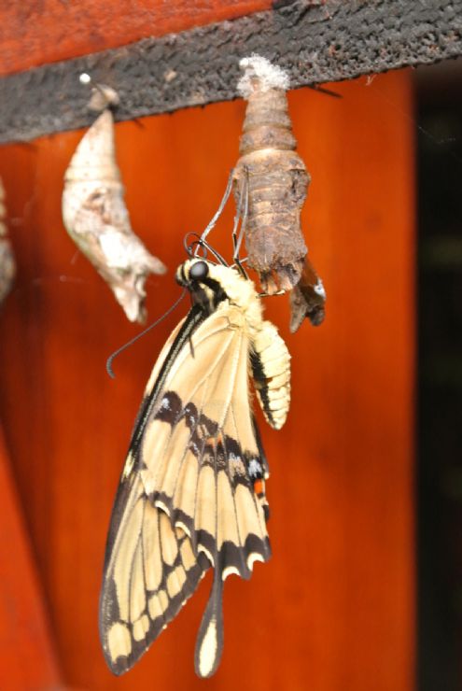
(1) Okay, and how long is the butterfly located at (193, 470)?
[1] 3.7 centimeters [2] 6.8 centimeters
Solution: [2] 6.8 centimeters
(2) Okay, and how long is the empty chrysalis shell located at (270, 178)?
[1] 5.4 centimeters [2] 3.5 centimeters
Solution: [2] 3.5 centimeters
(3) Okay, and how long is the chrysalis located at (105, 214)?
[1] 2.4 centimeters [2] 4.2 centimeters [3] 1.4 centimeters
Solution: [2] 4.2 centimeters
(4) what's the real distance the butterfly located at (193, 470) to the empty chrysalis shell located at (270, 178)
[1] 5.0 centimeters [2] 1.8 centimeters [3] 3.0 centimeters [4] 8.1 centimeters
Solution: [1] 5.0 centimeters
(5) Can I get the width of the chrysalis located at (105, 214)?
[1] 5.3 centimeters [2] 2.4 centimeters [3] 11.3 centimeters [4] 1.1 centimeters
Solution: [4] 1.1 centimeters
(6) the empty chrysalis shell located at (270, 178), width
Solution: 1.1 centimeters
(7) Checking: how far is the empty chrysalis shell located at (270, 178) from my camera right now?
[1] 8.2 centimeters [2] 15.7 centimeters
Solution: [2] 15.7 centimeters
